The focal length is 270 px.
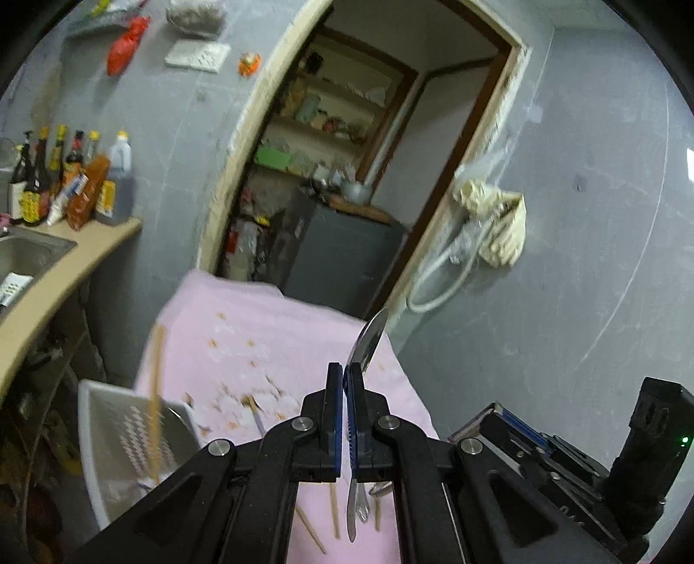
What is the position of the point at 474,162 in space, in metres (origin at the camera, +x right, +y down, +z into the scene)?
(0.448, -0.480, 0.740)

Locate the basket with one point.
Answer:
[113,434]

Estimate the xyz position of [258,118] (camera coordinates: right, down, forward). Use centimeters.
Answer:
(-23.4, -51.2, 58.7)

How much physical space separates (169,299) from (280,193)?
4.666ft

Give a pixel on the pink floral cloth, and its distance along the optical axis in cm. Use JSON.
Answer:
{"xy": [278, 343], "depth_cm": 46.3}

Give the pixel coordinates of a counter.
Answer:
(52,278)

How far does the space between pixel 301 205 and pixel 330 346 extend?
0.969m

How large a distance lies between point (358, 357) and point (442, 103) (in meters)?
1.759

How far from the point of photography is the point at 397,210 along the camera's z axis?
57.86 inches

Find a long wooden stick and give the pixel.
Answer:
[156, 391]

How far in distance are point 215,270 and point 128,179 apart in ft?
1.459

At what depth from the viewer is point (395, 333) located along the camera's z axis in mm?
1097

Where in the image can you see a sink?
[26, 256]

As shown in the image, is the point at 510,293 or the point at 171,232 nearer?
the point at 171,232

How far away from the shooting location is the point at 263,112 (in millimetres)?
585

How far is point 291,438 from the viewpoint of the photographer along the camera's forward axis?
7.1 centimetres

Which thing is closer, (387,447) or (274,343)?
(387,447)

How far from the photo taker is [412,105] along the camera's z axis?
1529 mm

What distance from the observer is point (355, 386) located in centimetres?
10.2

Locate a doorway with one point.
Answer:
[347,174]

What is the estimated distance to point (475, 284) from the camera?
0.848 meters

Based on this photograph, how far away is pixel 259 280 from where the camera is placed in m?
1.786

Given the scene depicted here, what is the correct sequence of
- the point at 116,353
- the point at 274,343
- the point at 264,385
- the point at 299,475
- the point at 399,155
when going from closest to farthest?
1. the point at 299,475
2. the point at 264,385
3. the point at 274,343
4. the point at 116,353
5. the point at 399,155
